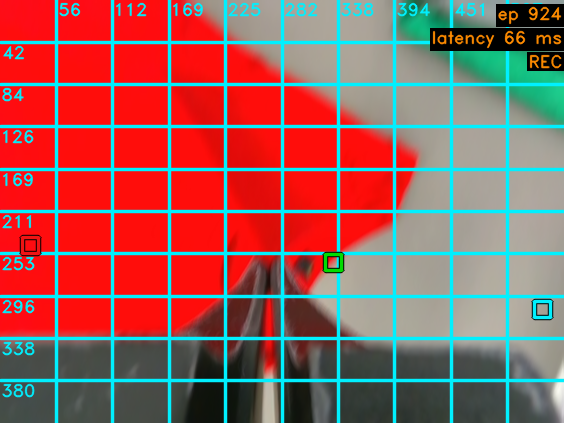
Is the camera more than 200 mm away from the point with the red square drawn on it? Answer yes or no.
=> Yes
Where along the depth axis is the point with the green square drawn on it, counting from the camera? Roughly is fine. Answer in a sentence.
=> The point with the green square drawn on it appears at a camera distance of 323 mm.
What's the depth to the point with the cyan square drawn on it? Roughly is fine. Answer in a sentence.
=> The distance between the lens and the point with the cyan square drawn on it is 334 mm.
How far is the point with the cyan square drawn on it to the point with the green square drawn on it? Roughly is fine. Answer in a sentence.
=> The 3D distance between the point with the cyan square drawn on it and the point with the green square drawn on it comes to 193 mm.
